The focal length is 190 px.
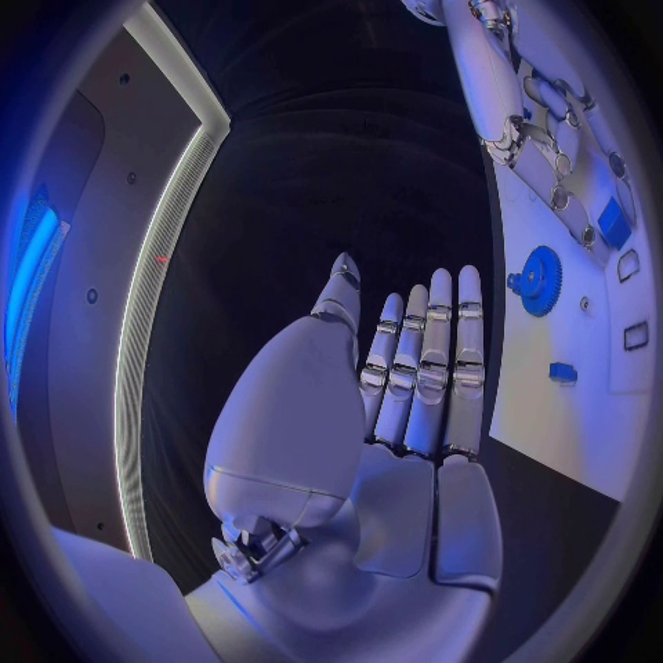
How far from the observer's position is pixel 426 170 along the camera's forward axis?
0.58 metres

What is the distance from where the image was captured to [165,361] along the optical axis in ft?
2.38

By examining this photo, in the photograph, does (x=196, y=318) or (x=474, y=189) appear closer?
(x=474, y=189)

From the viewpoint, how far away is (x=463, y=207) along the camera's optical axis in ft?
1.72

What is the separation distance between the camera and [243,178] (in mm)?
818

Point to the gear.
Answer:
(536, 278)

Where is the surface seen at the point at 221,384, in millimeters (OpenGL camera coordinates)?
(-417, -157, -618)

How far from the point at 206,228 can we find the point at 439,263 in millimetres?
1085

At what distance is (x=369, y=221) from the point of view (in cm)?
59.3

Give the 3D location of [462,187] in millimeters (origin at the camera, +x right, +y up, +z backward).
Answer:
(483, 438, -539)

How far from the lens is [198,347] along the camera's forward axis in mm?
680

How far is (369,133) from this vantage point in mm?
686

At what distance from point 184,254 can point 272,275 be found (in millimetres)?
678

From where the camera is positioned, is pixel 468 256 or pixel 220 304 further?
pixel 220 304

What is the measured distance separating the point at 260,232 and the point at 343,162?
0.42 metres

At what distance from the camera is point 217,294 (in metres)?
0.70

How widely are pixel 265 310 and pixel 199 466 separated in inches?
23.19
